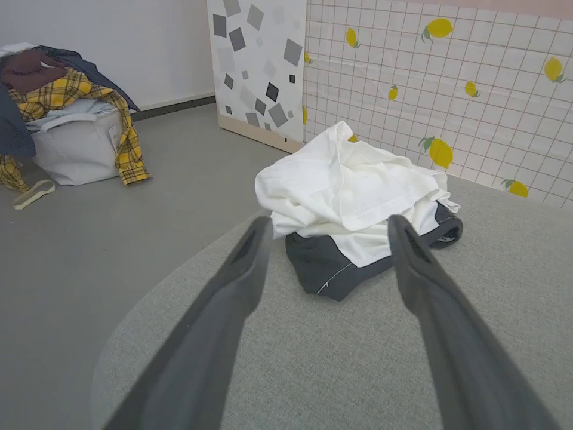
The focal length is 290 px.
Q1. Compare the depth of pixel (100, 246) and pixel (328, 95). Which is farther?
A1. Pixel (328, 95).

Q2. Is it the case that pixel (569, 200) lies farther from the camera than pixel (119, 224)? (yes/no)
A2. No.

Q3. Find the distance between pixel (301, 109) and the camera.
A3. About 45.8 in.

